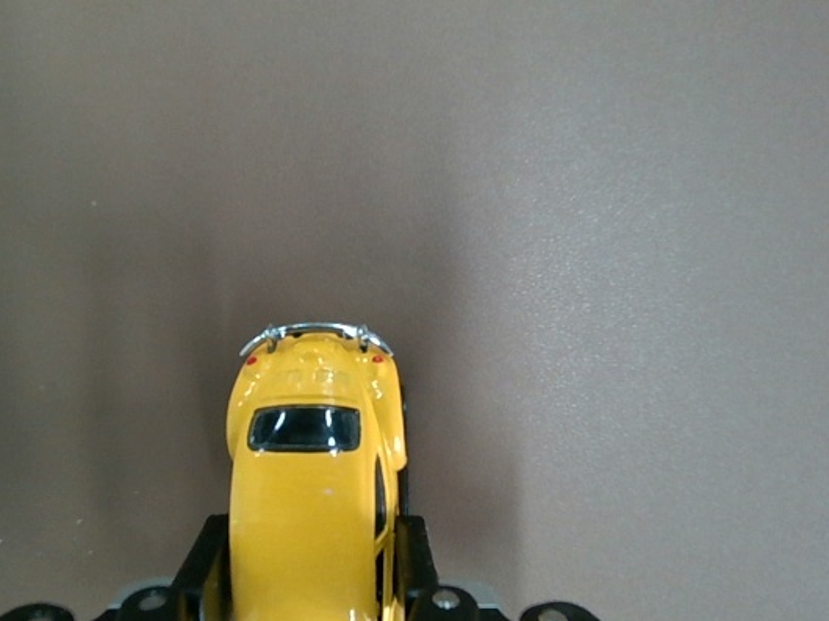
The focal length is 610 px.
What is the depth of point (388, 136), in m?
0.164
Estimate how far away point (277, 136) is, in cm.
16.7
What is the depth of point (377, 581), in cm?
14.2
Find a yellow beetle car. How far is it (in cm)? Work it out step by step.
Location: (313, 421)
Edge pixels: (230, 506), (399, 506)
Apparent size = 399 − 230 = 169 px
Physical size ≈ 4.1 cm
Depth = focal length × physical size / apparent size = 610 × 4.1 / 169 = 14.8 cm
